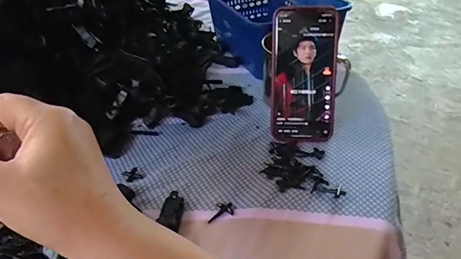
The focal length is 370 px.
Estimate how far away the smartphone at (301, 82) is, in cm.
44.8
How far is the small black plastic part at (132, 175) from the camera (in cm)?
42.5
